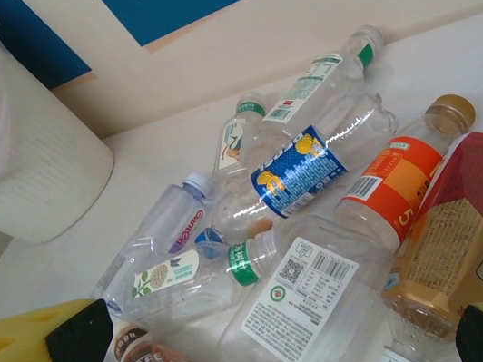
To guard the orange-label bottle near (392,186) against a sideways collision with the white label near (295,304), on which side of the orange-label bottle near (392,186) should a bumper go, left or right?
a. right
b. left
b.
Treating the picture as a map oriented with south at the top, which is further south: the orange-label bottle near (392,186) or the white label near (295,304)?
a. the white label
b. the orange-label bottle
b.
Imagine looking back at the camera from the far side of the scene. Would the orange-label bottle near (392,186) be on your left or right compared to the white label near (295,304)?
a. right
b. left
b.
